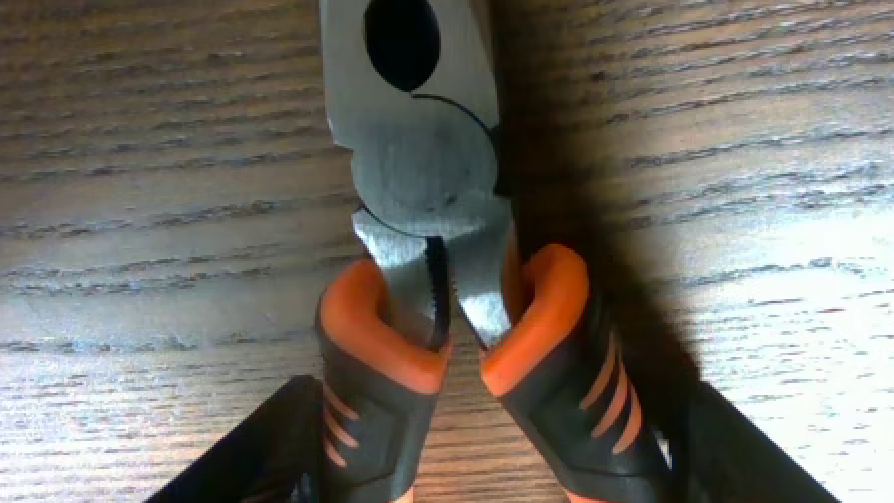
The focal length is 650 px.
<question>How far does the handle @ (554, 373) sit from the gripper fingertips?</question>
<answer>0.022 meters</answer>
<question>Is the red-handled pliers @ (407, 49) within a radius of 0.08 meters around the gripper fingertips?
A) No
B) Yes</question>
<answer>B) Yes</answer>
